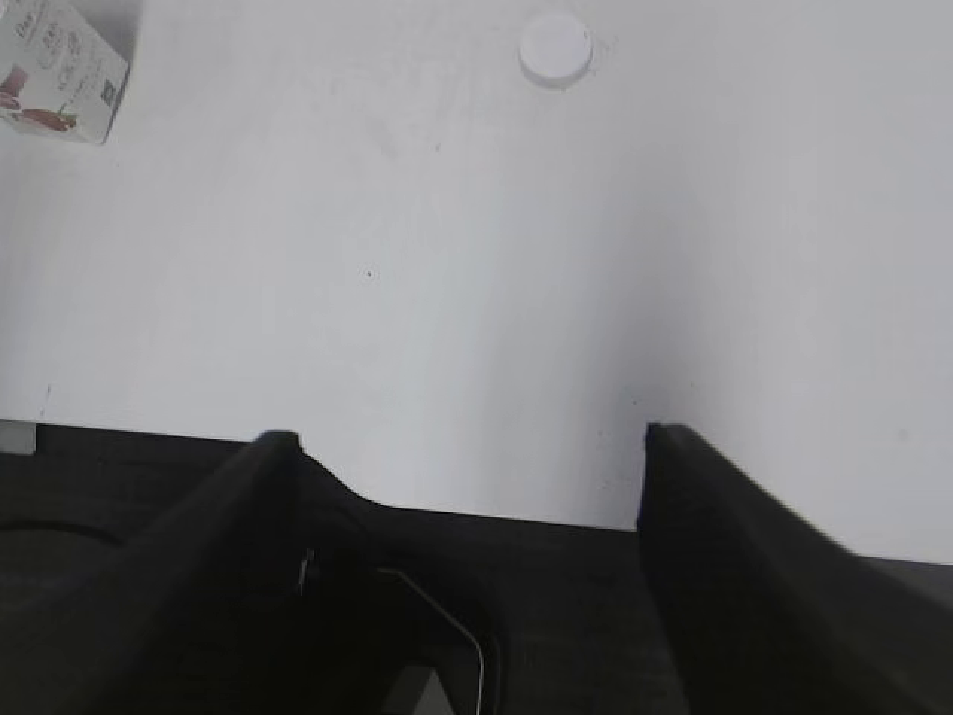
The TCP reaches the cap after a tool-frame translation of 5.2 cm right, 4.7 cm up and 32.7 cm forward.
